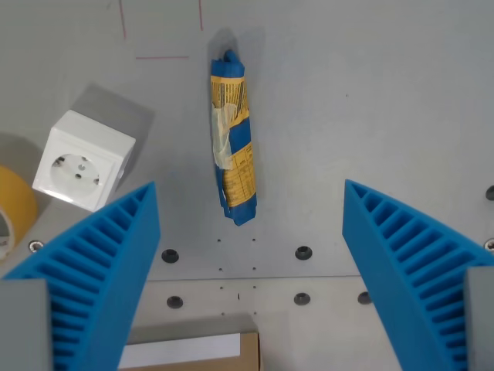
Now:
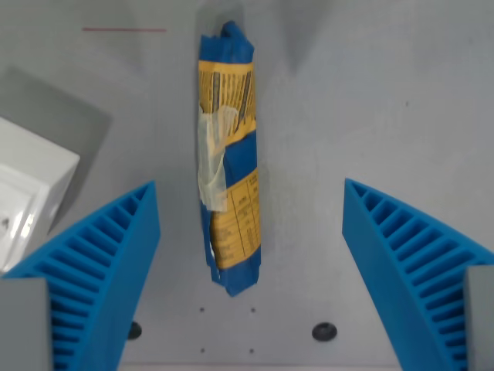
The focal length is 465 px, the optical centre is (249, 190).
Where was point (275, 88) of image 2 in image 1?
[260, 89]
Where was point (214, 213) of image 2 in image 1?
[224, 171]
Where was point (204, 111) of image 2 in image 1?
[215, 107]
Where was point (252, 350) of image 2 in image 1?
[254, 268]
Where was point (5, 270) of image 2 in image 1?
[96, 211]
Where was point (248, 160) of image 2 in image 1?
[245, 136]
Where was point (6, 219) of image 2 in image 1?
[97, 179]
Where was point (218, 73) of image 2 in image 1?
[223, 84]
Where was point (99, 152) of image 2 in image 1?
[148, 135]
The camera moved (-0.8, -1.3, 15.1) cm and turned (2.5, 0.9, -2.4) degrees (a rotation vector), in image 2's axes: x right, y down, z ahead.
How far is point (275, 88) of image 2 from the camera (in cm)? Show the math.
Match in image 1: (260, 89)
Lens distortion: small
With the camera's turn undone = (260, 89) rotated by (-2.5, -0.9, 2.4) degrees = (256, 110)
Parallax in y = 110 − 88 = 22 px
Pixels from centre = 110 − 190 = -80 px
Depth = (focal length × move down − pixels from centre × move ahead) / parallax = (465 × (-1.3) − (-80) × 15.1) / 22 = (-604.5 − (-1208)) / 22 = 603.5 / 22 = 27.4 cm
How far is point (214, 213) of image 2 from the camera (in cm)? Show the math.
Match in image 1: (224, 171)
Lens distortion: small
With the camera's turn undone = (224, 171) rotated by (-2.5, -0.9, 2.4) degrees = (217, 190)
Parallax in y = 190 − 213 = -23 px
Pixels from centre = 190 − 190 = 0 px
Depth = (focal length × move down − pixels from centre × move ahead) / parallax = (465 × (-1.3) − 0 × 15.1) / (-23) = (-604.5 − 0) / (-23) = -604.5 / (-23) = 26.3 cm
